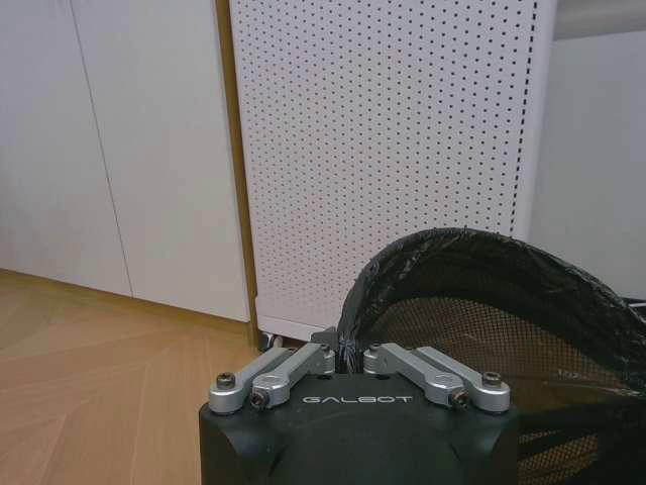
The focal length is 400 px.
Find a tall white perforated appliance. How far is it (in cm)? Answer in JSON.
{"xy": [391, 115], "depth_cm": 66.8}
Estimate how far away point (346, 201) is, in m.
0.75
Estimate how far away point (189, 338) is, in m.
1.02
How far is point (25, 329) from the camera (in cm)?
109.4
